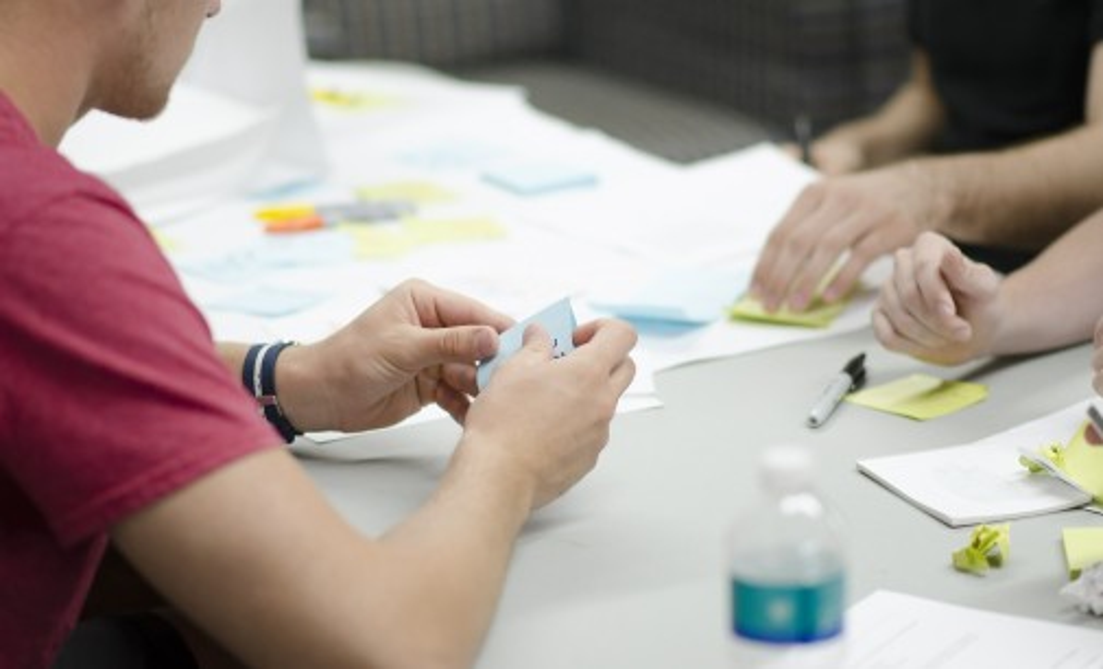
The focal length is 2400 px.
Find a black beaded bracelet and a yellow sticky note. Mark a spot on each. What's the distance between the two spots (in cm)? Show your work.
Black beaded bracelet: pixel (267, 385), depth ≈ 168.7 cm
Yellow sticky note: pixel (920, 396), depth ≈ 172.0 cm
Gap across the image ≈ 46.5 cm
Depth gap = 172.0 - 168.7 = 3.3 cm
Straight-line distance = √(gap across the image² + depth gap²) = √(46.5² + 3.3²) = 46.6 cm
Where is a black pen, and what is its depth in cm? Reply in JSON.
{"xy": [837, 390], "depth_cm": 171.8}
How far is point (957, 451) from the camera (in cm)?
161.9
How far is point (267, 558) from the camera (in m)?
1.319
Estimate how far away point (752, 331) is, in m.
1.871
